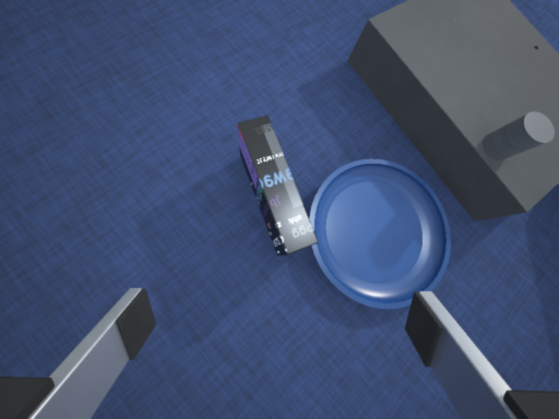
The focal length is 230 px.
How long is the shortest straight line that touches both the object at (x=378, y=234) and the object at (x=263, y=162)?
about 0.6 cm
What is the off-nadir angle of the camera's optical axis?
about 14°
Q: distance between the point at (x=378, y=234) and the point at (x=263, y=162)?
about 13.2 cm
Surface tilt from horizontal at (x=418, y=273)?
about 23°
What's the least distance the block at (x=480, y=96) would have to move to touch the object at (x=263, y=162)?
about 14.1 cm
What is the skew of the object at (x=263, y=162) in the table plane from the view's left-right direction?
about 69°
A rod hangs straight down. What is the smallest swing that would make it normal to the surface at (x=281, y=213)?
about 0°
